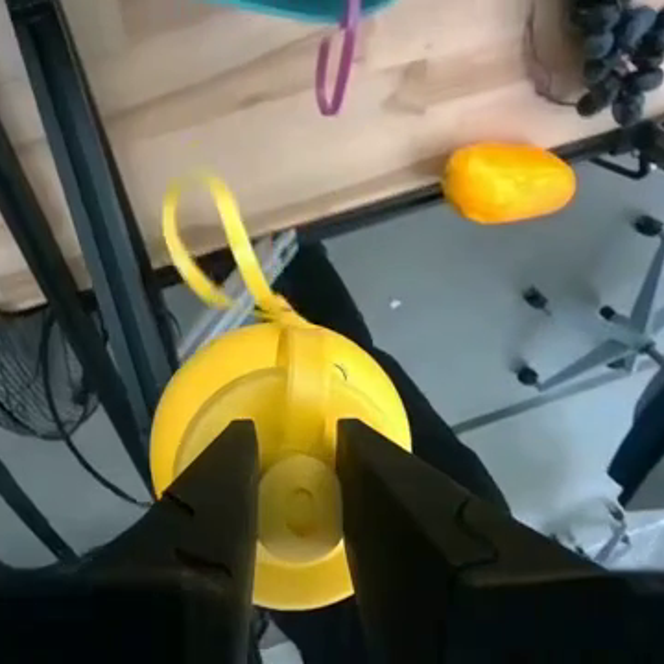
[request] Can you estimate how wide the smooth yellow mango at (508, 181) actually is? Reply in plain English.
[reply] 5.4 cm, roughly.
